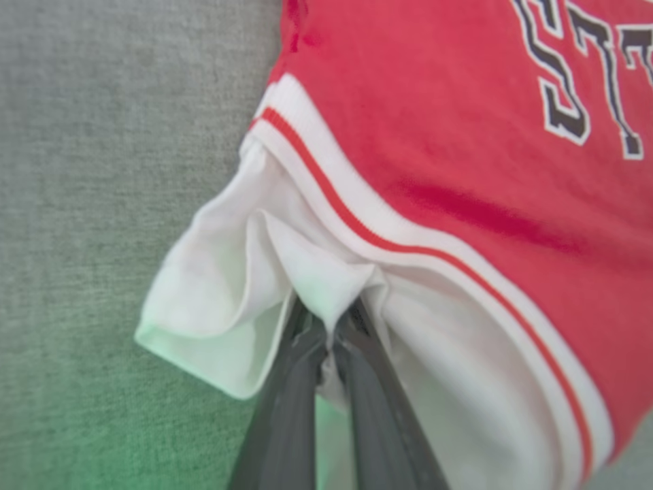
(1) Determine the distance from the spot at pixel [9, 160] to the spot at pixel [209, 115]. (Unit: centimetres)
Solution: roughly 4.5 cm
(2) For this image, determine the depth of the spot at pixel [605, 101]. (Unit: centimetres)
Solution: roughly 13.3 cm
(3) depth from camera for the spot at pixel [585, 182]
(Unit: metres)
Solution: roughly 0.130 m
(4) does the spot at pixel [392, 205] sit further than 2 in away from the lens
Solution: yes
